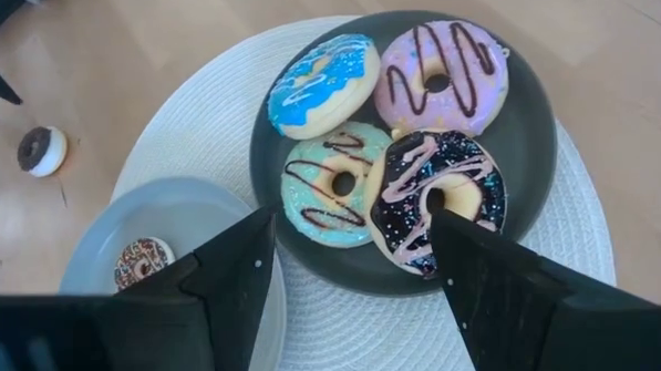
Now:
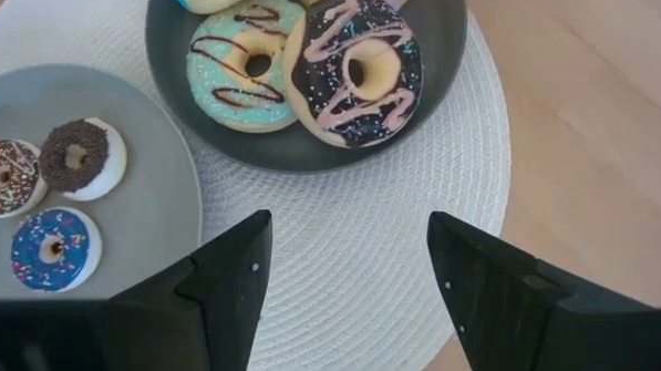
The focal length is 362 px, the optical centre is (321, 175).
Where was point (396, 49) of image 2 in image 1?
[477, 182]
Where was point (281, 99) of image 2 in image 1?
[362, 223]
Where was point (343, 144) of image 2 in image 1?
[420, 274]
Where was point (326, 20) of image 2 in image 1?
[404, 163]
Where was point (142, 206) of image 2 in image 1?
hidden
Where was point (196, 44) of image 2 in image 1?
[289, 167]
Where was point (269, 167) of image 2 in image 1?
[349, 286]
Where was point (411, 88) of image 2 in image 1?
[492, 219]
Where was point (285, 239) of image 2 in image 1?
[361, 352]
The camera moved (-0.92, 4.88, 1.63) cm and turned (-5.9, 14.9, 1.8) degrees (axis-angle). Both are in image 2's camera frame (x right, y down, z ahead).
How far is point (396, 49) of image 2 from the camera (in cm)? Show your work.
In image 1: (477, 182)
Lens distortion: small
With the camera's turn undone = (477, 182) rotated by (5.9, -14.9, -1.8) degrees = (374, 142)
Parallax in y = 142 - 49 = 93 px
Pixels from centre = 142 - 175 = -33 px
Depth = (focal length × move down - pixels from centre × move ahead) / parallax = (362 × 4.88 - (-33) × 1.63) / 93 = (1766.56 - (-53.79)) / 93 = 1820.35 / 93 = 19.6 cm
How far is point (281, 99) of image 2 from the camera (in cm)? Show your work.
In image 1: (362, 223)
Lens distortion: small
With the camera's turn undone = (362, 223) rotated by (5.9, -14.9, -1.8) degrees = (268, 186)
Parallax in y = 186 - 99 = 87 px
Pixels from centre = 186 - 175 = 11 px
Depth = (focal length × move down - pixels from centre × move ahead) / parallax = (362 × 4.88 - 11 × 1.63) / 87 = (1766.56 - 17.93) / 87 = 1748.63 / 87 = 20.1 cm
